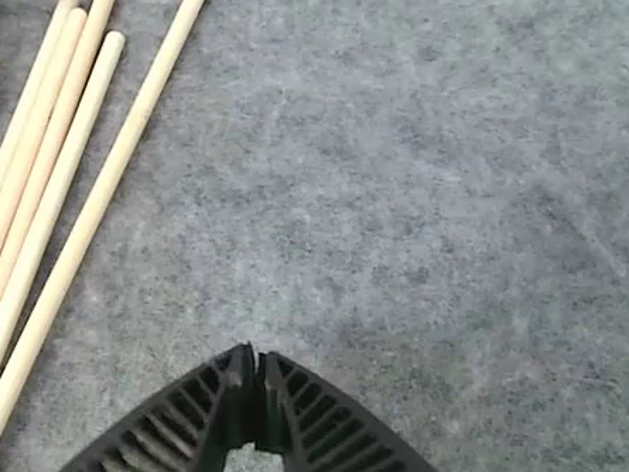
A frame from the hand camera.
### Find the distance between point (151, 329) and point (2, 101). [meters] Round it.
approx. 0.09 m

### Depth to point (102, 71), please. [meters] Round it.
approx. 0.19 m

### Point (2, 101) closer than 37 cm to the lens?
yep

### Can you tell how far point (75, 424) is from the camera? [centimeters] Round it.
approx. 16 cm

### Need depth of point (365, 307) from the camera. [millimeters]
approx. 169 mm

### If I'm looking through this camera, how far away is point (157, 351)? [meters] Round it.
approx. 0.17 m

